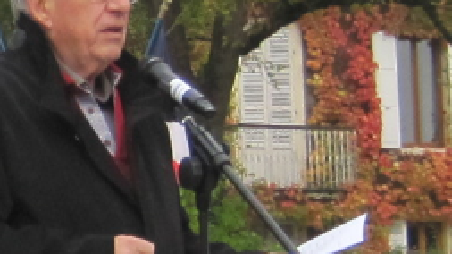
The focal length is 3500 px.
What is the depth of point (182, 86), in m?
7.51
